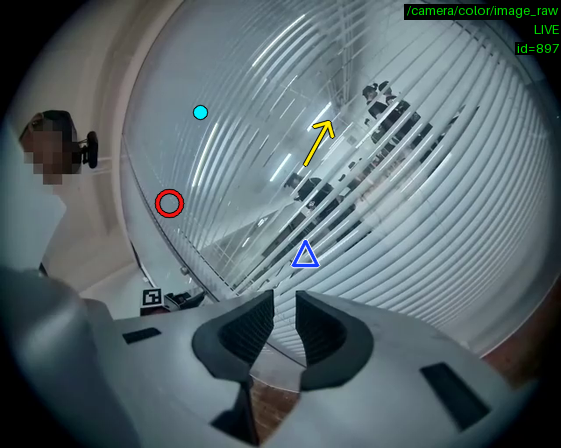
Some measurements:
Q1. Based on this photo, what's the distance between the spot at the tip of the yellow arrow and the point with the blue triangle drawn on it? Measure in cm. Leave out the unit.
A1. 21.4

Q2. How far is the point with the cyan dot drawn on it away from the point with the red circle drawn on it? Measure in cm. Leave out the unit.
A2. 30.1

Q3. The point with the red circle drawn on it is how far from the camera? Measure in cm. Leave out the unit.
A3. 36.4

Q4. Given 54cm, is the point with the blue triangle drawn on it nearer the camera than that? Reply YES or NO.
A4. YES.

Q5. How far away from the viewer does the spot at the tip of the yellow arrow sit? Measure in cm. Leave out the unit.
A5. 15.7

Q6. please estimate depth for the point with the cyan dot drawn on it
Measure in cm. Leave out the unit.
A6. 22.4

